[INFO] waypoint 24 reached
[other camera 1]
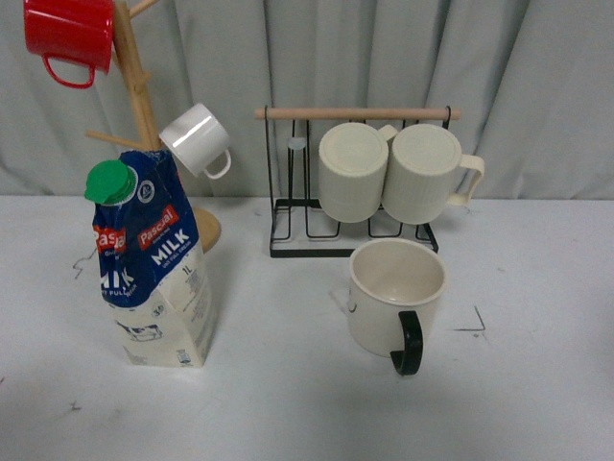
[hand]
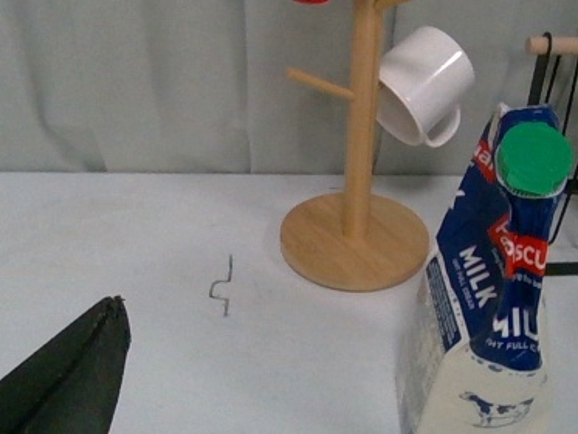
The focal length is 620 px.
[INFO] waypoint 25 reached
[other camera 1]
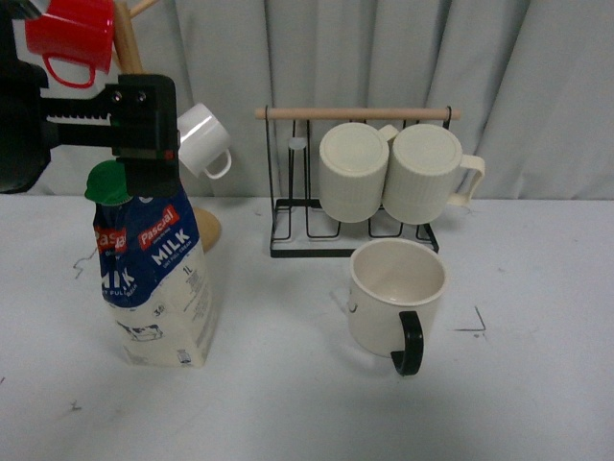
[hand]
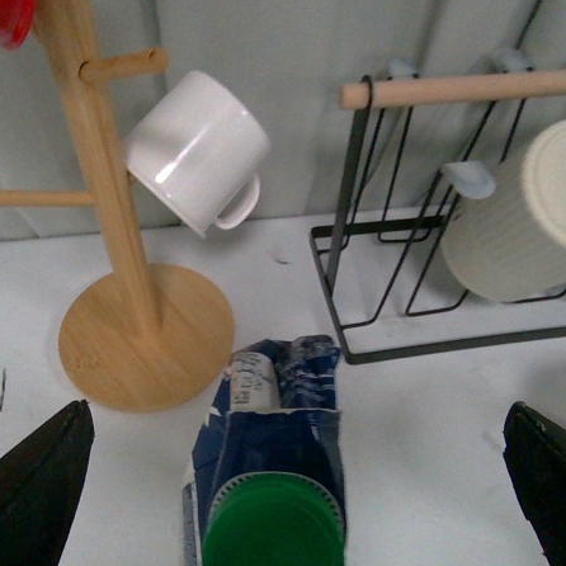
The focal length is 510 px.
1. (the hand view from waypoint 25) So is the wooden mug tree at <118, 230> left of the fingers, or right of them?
left
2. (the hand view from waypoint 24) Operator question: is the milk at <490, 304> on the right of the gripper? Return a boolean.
true
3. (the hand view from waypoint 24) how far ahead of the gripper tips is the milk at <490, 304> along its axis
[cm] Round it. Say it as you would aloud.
thirteen centimetres
